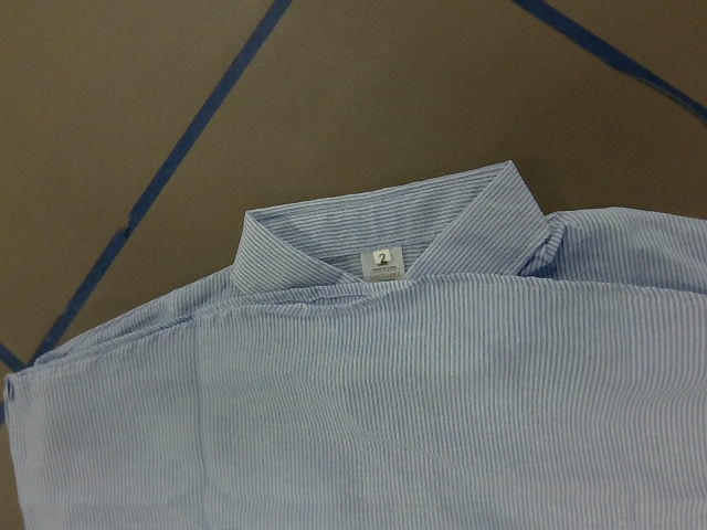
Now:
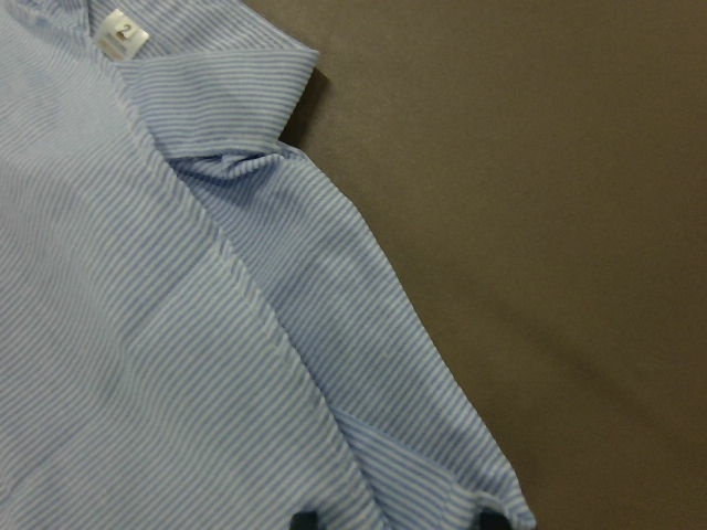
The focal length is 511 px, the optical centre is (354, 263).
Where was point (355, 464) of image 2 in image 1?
out of view
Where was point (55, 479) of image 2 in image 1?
out of view
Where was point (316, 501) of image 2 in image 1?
out of view
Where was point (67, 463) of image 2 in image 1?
out of view
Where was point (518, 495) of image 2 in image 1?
out of view
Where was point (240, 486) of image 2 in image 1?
out of view
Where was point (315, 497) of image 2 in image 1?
out of view
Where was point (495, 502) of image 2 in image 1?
out of view
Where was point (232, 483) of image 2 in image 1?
out of view
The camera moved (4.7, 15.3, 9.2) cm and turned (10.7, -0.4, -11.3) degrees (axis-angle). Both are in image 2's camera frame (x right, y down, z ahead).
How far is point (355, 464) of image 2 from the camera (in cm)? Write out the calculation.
Same point in image 1: out of view, so can't triangulate
Depth ≈ 15.5 cm
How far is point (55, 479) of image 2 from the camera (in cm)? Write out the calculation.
Same point in image 1: out of view, so can't triangulate
Depth ≈ 17.4 cm
